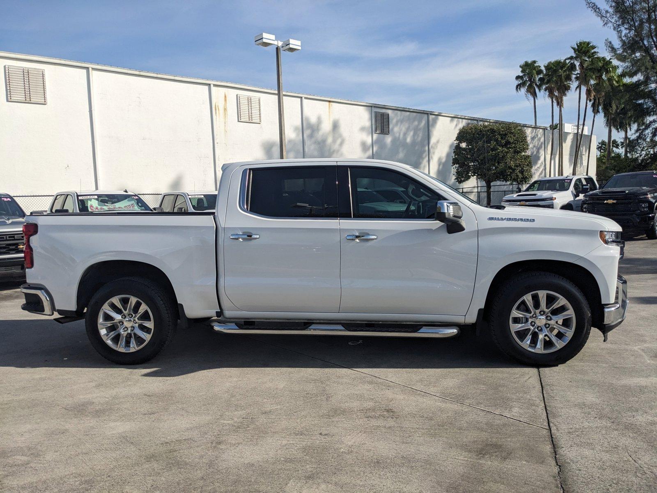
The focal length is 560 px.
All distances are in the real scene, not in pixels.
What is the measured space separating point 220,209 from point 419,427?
272cm

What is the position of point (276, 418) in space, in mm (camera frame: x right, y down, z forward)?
(-380, 1258, 4105)

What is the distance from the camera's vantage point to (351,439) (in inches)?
146

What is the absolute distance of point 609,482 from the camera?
3125 millimetres

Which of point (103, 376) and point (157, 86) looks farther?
point (157, 86)

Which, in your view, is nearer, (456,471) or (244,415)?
(456,471)

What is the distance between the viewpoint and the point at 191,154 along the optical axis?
23.7 m

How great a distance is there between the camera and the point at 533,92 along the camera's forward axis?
172 ft

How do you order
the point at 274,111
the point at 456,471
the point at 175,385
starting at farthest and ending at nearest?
the point at 274,111 > the point at 175,385 > the point at 456,471

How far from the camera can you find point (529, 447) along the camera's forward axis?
3562 mm

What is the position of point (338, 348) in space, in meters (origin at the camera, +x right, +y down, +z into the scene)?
(0.10, 1.08, 5.94)

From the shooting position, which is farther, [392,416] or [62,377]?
[62,377]

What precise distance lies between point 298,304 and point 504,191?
35.0 m

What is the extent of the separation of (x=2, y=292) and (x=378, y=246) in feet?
27.2

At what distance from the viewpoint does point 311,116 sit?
2778cm

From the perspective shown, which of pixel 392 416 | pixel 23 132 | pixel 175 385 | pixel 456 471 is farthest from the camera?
pixel 23 132

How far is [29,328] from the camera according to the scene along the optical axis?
7250mm

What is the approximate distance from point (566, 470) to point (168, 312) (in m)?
3.65

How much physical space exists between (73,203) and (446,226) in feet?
33.5

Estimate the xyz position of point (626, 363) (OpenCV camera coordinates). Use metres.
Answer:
(2.74, 1.08, 5.16)

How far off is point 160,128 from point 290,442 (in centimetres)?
2095

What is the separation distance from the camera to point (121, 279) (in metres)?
5.42

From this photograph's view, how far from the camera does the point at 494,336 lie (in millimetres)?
5117
